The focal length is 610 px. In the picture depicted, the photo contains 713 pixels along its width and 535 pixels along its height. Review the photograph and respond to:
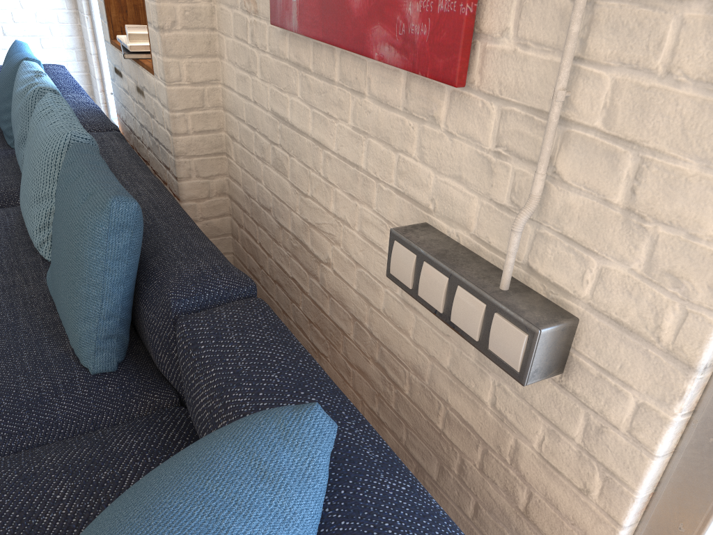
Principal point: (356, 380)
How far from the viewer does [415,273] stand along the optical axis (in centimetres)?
109

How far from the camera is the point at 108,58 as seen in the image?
2.54 metres

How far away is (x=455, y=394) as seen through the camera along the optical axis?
1.23m

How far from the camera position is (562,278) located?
90 centimetres

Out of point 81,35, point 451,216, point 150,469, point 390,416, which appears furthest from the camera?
point 81,35

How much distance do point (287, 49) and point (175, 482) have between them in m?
1.16

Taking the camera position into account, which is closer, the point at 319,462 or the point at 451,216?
the point at 319,462

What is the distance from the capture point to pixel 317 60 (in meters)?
1.37

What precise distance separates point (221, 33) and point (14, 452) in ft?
4.46

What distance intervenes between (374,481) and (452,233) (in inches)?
19.1

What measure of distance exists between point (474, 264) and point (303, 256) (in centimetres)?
79

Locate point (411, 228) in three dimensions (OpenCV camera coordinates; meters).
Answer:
(0.10, -0.28, 1.13)

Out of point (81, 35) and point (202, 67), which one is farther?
point (81, 35)

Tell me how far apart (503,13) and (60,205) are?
3.68ft

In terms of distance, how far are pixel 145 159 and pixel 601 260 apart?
2.11 metres

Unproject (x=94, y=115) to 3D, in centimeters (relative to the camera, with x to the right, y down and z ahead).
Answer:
(-106, -107, 246)

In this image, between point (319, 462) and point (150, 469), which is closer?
point (319, 462)

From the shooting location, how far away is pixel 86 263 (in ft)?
4.41

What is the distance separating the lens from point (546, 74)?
83 cm

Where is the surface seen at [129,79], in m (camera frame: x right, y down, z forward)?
(-0.87, -1.15, 2.31)

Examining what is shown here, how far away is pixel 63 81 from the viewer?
2940 millimetres

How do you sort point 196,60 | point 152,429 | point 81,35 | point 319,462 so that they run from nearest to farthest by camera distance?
point 319,462, point 152,429, point 196,60, point 81,35

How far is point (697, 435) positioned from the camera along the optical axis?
2.65 ft
